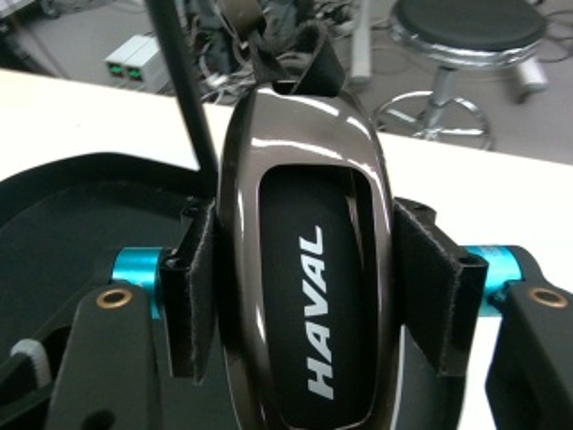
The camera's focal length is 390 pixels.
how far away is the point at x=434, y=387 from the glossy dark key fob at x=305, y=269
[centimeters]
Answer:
13.4 centimeters
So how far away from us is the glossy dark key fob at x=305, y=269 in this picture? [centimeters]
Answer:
8.8 centimeters
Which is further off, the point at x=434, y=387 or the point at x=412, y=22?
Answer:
the point at x=412, y=22
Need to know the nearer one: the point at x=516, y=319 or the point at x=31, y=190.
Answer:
the point at x=516, y=319
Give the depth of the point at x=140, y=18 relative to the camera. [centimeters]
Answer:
192.7 centimeters
